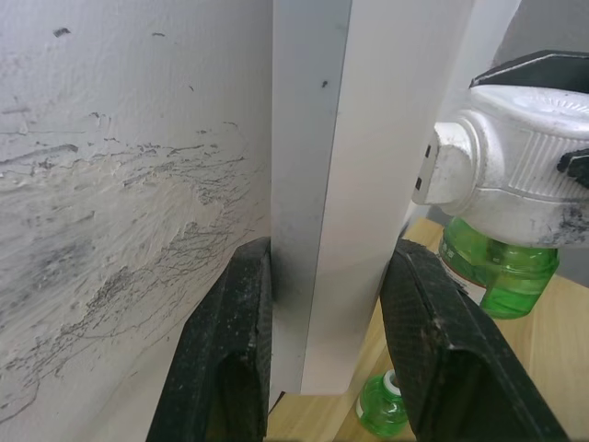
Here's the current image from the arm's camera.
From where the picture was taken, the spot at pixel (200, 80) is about 111 mm away.
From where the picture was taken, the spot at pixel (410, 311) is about 69 mm away.
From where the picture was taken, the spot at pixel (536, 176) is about 91 mm away.
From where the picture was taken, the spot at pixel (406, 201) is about 73 mm away.
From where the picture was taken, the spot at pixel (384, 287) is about 86 mm away.
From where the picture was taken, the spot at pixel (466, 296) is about 67 mm away.
